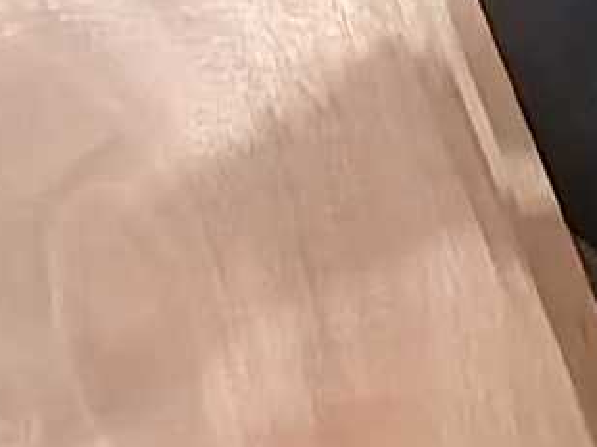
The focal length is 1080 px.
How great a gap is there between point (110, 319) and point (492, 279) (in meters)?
0.140

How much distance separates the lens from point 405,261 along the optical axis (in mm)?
399

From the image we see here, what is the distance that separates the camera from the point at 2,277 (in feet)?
1.332

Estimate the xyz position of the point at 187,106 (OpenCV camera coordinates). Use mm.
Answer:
(-42, -45, 417)

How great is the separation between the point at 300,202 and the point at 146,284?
0.064m

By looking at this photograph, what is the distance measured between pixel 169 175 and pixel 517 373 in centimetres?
14.8

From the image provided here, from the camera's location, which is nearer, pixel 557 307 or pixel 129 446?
pixel 129 446

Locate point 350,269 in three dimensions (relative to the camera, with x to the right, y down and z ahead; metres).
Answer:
(0.019, 0.017, 0.399)

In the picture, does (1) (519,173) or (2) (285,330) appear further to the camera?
(1) (519,173)

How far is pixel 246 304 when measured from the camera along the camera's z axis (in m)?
0.396

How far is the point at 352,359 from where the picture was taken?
0.392 metres

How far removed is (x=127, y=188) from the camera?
0.411 m

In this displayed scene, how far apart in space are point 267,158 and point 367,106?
4.3cm

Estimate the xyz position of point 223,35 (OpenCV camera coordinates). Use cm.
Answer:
(-2.9, -7.3, 42.2)

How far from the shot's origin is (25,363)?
0.398 m

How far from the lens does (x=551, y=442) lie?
1.253ft

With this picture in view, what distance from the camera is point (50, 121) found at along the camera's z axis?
1.378 feet

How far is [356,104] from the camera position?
416 mm

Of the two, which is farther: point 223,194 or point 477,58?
point 477,58

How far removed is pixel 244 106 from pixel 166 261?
0.066 metres

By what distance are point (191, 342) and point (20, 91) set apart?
4.73 inches
